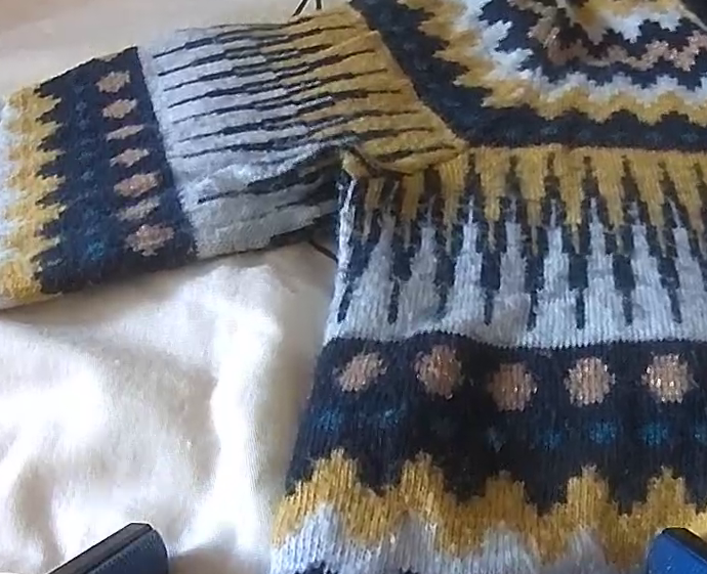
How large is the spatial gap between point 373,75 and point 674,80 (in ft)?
0.34

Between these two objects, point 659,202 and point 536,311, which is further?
point 659,202

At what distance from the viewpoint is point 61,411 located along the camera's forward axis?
0.16 m

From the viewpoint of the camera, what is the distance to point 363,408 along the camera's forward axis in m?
0.15

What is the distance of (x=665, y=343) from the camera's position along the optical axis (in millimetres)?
156

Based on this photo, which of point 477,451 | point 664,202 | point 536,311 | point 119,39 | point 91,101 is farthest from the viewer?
point 119,39

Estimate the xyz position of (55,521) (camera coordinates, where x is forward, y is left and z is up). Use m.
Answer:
(0.145, 0.063, -0.047)

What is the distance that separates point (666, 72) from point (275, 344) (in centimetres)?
17.6

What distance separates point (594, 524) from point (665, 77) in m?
0.18

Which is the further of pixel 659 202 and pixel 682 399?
pixel 659 202

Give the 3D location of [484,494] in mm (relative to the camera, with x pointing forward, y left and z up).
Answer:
(133, -23, -37)

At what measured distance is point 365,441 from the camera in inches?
5.58

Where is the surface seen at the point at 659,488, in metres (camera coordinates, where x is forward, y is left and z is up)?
(0.130, -0.057, -0.037)

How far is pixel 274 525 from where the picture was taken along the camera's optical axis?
0.14 m

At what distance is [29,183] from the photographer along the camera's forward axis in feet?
0.73

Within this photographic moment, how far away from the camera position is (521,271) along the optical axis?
0.584 ft

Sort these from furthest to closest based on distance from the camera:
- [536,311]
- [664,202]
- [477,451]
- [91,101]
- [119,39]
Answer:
[119,39] → [91,101] → [664,202] → [536,311] → [477,451]

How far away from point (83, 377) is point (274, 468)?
5.4 centimetres

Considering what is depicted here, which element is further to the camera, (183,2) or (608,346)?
(183,2)

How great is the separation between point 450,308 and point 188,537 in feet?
0.25

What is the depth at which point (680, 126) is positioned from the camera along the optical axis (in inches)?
8.78

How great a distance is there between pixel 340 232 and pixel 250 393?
5.1cm

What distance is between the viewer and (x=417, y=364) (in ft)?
0.51
